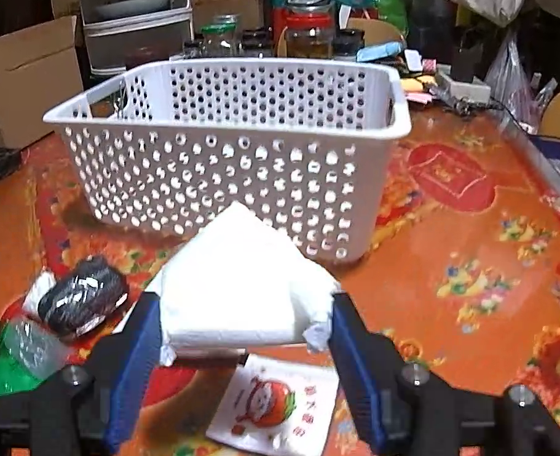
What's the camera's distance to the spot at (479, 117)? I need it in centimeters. 58.5 centimeters
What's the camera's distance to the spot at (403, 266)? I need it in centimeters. 30.7 centimeters
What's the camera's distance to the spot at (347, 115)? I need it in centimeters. 40.7 centimeters
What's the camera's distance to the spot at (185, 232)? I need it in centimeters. 32.3 centimeters
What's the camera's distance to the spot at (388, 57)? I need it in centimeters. 65.3 centimeters
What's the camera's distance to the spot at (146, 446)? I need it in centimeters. 18.5 centimeters
